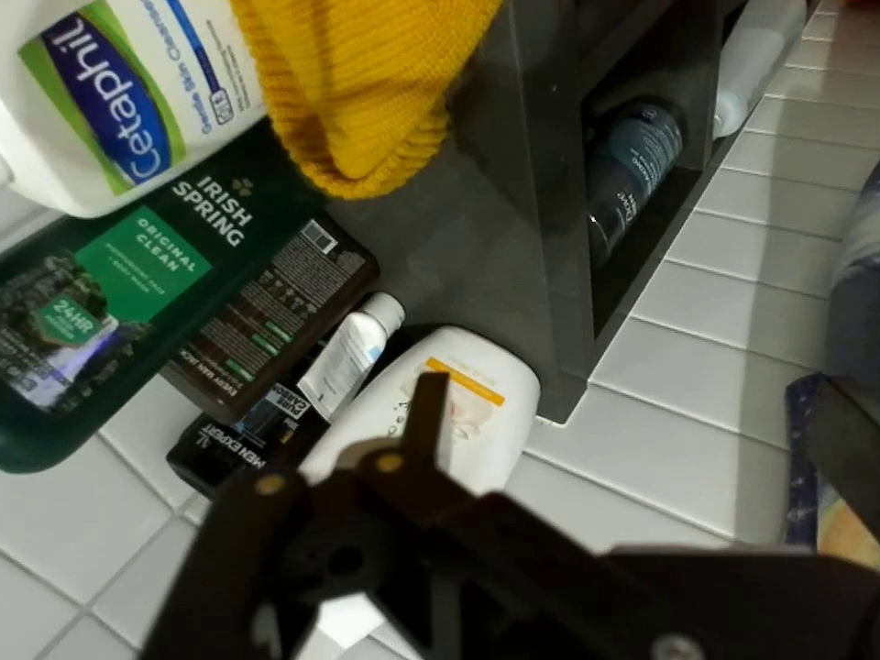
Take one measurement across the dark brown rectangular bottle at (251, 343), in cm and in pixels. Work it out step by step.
Real size ≈ 14.0 cm
Edge pixels: (194, 402), (353, 241)
Size in pixels = √((353 − 194)² + (402 − 241)²) = 226 px
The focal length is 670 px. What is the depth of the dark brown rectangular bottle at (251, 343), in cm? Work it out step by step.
Depth = focal length × real size / size in pixels = 670 × 14.0 / 226 = 41.5 cm
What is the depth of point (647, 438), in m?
0.47
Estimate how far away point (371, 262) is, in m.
0.45
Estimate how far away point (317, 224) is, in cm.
43.3
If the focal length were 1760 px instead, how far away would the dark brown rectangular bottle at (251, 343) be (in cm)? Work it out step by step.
Depth = focal length × real size / size in pixels = 1760 × 14.0 / 226 = 109.0 cm
